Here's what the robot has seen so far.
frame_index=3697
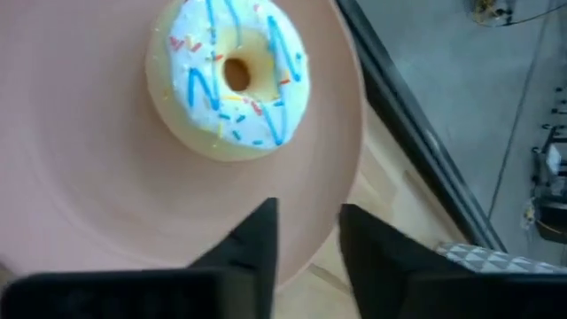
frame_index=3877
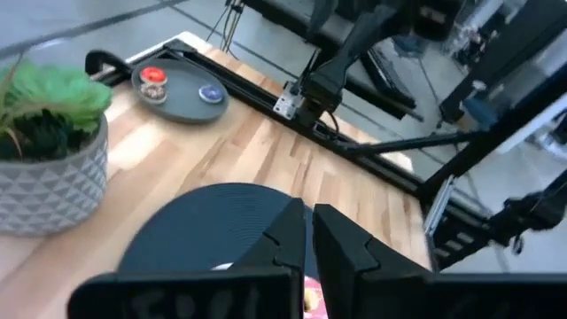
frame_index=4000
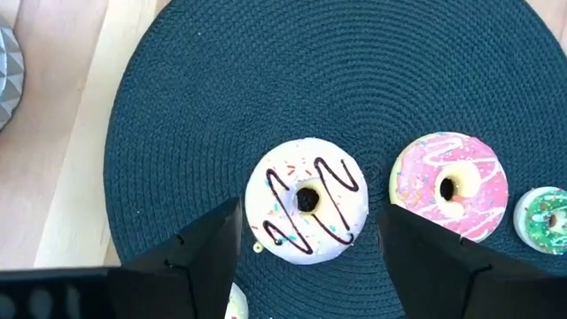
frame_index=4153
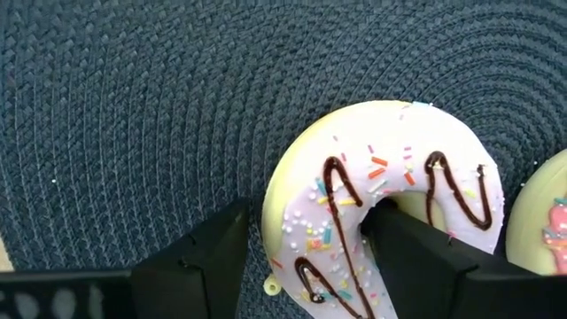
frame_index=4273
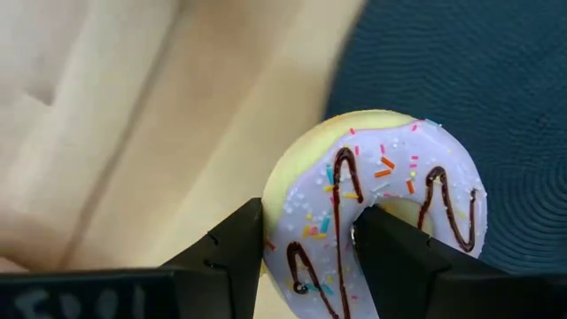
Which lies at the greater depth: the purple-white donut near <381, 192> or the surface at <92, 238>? That's the surface at <92, 238>.
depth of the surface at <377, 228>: Somewhere near 3.3 inches.
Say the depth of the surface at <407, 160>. Looks like 3.6 inches.
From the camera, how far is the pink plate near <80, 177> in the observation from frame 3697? Its depth is about 4.9 inches.
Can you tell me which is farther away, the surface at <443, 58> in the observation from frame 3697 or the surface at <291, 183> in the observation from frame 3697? The surface at <443, 58> in the observation from frame 3697 lies farther out.
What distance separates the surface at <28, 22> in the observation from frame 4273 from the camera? Roughly 5.6 inches from the viewpoint.
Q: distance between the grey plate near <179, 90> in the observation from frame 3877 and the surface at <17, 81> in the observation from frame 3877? They're about 13.9 inches apart.
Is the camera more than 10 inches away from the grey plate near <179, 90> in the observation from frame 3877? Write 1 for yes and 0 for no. 1
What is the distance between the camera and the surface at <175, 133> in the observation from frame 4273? Depth: 6.5 inches.
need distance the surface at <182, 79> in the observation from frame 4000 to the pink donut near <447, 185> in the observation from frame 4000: Roughly 8.1 inches.
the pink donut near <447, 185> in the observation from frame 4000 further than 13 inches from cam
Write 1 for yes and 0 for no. 0
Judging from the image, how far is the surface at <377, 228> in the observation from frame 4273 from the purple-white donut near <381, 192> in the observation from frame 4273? 0.5 inches
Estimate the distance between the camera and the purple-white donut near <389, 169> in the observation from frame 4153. It's 3.3 inches away.
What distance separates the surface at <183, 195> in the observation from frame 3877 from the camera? That's 17.5 inches.
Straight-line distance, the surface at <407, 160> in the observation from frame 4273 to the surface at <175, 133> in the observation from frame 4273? Best guess: 5.1 inches.
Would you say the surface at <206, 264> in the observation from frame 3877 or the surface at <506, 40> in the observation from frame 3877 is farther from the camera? Farther: the surface at <506, 40> in the observation from frame 3877
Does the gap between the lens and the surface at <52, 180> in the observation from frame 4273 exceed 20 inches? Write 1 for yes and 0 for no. 0
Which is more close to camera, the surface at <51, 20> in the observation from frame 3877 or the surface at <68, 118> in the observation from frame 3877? It looks like the surface at <68, 118> in the observation from frame 3877 is nearer.
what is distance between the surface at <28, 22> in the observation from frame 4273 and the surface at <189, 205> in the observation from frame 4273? Around 4.9 inches.
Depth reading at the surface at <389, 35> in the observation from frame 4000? I'd say 8.7 inches.
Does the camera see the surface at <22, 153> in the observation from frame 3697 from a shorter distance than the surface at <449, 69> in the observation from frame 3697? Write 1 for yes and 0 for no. 1
